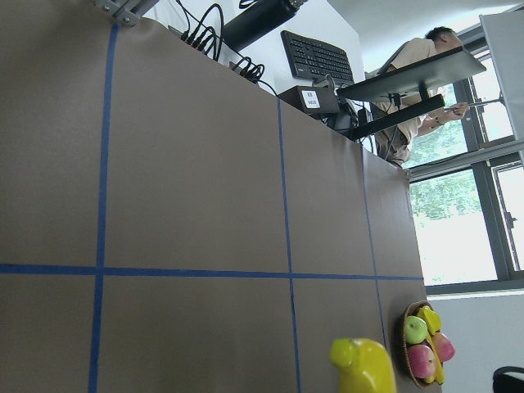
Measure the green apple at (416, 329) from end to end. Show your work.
Real span ~ 7.4 cm
Endpoints: (416, 316), (416, 343)
Apparent span = 343 - 316 = 27 px
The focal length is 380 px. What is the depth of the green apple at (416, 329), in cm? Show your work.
Distance from the camera = focal length * real span / apparent span = 380 * 7.4 / 27 = 104.1 cm
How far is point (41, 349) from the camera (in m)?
0.395
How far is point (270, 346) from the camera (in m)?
0.667
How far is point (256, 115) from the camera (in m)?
0.783
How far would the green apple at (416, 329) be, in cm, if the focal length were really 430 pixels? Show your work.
Distance from the camera = focal length * real span / apparent span = 430 * 7.4 / 27 = 117.9 cm
